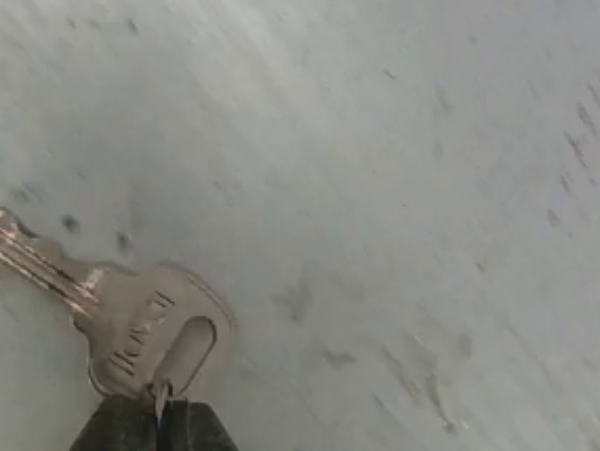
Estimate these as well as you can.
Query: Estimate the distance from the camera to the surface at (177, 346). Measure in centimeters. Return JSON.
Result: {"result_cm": 15.7}
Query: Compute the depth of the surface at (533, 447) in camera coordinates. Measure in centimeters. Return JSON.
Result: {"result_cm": 17.5}
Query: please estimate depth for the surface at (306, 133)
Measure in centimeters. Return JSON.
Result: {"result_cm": 15.6}
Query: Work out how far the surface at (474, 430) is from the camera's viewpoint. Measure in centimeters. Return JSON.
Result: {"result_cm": 17.2}
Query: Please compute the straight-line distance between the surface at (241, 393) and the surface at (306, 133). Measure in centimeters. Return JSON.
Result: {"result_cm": 4.6}
